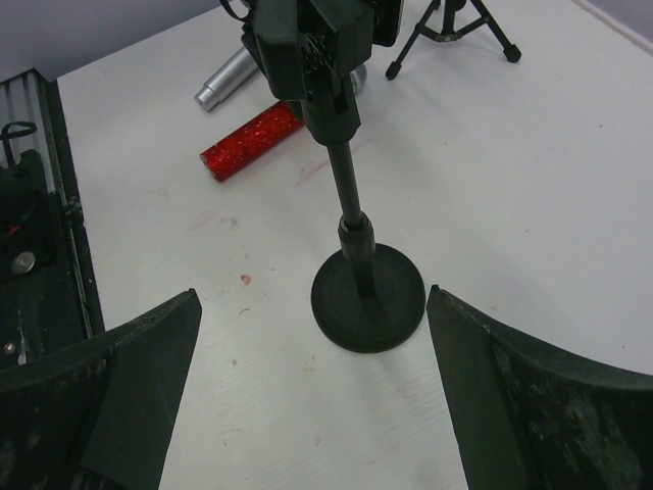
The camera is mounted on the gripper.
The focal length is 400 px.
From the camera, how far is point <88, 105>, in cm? 59.3 centimetres
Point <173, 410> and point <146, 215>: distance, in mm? 406 millimetres
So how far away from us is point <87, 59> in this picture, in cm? 67.1 centimetres
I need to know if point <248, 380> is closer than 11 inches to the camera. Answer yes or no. No
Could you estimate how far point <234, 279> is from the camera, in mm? 426 millimetres
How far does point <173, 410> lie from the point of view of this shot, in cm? 12.5 centimetres
